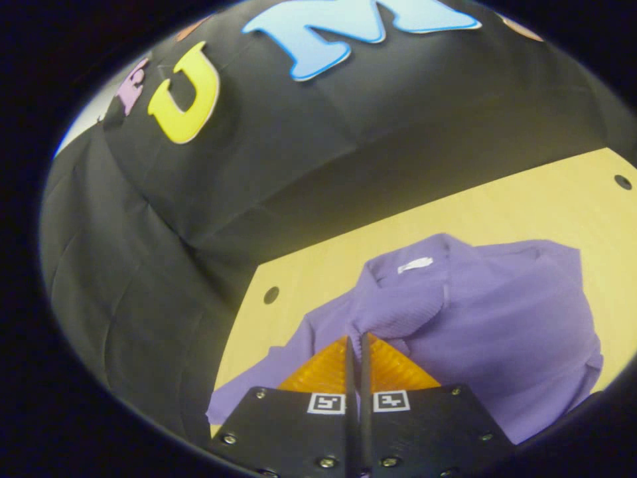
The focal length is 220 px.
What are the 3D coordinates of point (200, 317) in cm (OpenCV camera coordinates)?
(-62.2, 43.4, 89.8)

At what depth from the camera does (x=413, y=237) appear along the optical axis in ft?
1.228

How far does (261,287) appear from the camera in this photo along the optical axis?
0.590 m

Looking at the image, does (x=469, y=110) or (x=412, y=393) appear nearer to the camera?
(x=412, y=393)

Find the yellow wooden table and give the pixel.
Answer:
(561, 206)

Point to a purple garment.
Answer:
(501,332)

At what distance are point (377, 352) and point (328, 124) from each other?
385 mm

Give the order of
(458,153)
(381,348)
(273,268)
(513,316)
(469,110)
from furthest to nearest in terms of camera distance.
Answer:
1. (273,268)
2. (458,153)
3. (469,110)
4. (513,316)
5. (381,348)

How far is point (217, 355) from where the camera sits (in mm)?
940

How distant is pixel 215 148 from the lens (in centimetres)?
42.1

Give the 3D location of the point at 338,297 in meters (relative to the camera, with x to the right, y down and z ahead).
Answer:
(0.033, 0.120, 0.373)

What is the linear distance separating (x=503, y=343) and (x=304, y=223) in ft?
1.647

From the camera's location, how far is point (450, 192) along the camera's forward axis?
38.0 centimetres

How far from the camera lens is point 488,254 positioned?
22.7cm

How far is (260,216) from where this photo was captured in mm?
565

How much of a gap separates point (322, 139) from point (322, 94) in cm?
10.0

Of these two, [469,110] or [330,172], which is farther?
[330,172]

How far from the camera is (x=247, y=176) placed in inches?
18.47

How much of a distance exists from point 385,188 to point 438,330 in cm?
32.7

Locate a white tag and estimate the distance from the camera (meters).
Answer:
(415, 264), 0.308 meters
